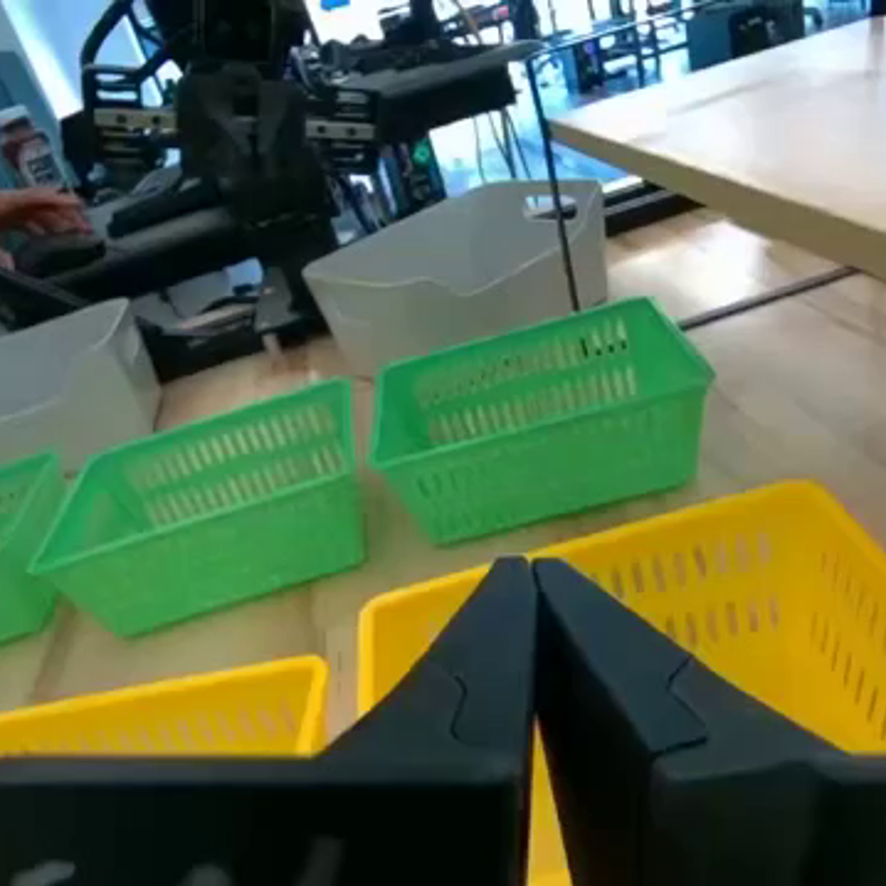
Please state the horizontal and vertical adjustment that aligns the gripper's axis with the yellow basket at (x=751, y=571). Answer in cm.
right 8.8 cm, down 7.7 cm
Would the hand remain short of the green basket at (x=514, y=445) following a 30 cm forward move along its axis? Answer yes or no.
no
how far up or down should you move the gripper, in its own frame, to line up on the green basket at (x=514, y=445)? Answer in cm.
down 6.3 cm
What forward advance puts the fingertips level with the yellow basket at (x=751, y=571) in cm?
14.4 cm
